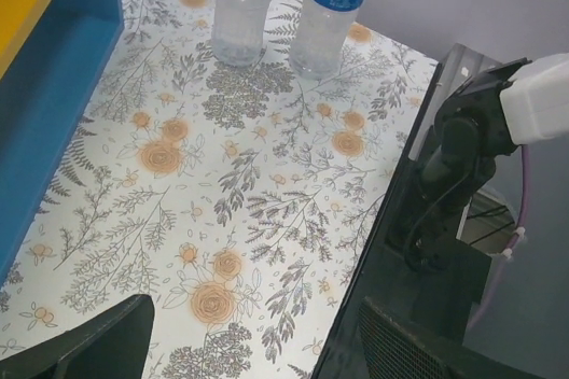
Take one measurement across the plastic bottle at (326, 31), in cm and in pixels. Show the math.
True size ≈ 5.7 cm
Edge pixels: (300, 22), (345, 38)
Apparent size = √((345 - 300)² + (38 - 22)²) = 48 px
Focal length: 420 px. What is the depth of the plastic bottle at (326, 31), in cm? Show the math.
Depth = focal length · true size / apparent size = 420 · 5.7 / 48 = 49.9 cm
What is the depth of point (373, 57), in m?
0.587
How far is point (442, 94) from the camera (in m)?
0.578
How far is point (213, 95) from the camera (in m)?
0.503
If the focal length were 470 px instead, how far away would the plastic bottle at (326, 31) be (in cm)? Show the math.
Depth = focal length · true size / apparent size = 470 · 5.7 / 48 = 55.8 cm
